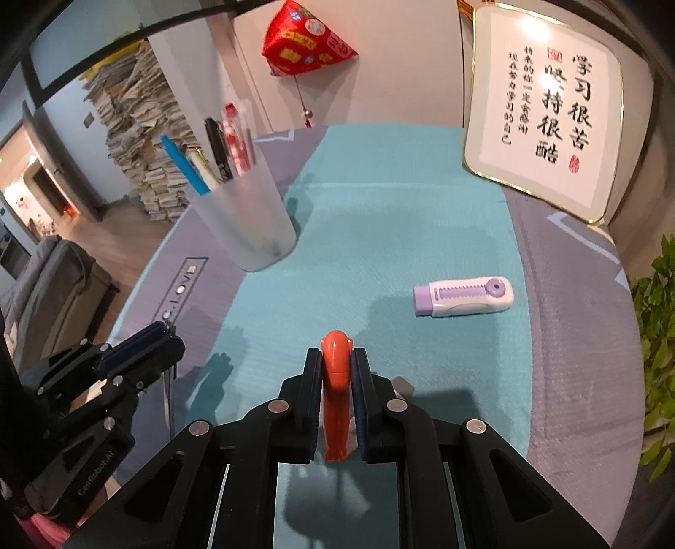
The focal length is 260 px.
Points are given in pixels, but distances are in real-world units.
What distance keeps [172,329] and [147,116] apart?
1131 millimetres

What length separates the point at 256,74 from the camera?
0.486 metres

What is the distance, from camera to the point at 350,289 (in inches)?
8.16

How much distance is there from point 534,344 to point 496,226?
4.68 inches

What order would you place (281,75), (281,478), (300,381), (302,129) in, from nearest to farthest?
(300,381)
(281,478)
(302,129)
(281,75)

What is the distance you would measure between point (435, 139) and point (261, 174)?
10.83 inches

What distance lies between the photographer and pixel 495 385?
14.2 centimetres

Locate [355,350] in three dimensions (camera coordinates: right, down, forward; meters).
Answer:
(0.009, 0.028, 0.117)

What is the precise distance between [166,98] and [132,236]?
1263mm

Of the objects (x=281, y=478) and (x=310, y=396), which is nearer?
(x=310, y=396)

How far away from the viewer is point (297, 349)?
0.188 meters

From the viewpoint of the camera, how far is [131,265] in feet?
4.044

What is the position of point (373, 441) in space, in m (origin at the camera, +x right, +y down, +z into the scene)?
(0.012, 0.046, 0.068)

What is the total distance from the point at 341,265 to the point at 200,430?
0.177 m

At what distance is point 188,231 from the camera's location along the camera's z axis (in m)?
0.306

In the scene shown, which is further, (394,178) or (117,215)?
(117,215)

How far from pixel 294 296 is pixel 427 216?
0.146m

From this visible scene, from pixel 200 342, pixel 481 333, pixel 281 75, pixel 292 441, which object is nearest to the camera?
pixel 292 441

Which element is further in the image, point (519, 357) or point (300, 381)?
point (519, 357)

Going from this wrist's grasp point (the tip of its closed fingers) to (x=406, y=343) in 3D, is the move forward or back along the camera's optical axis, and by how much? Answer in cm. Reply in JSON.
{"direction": "forward", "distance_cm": 4.4}

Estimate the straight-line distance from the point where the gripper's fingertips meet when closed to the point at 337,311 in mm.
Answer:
72

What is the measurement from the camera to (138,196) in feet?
4.358

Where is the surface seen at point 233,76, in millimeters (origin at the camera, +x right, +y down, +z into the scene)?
(-260, -542, 460)

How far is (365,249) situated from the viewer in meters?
0.226

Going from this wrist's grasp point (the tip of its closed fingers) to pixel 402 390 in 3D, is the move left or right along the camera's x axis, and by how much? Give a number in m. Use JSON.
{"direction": "right", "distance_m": 0.042}

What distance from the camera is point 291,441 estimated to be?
6.9 cm

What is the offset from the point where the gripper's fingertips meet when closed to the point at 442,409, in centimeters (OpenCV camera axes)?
(6.7, 4.0, 1.4)
